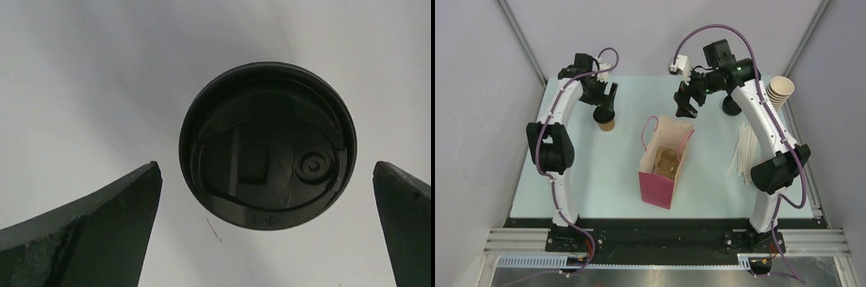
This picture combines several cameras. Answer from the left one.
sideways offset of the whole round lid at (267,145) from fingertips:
right: 0.001 m
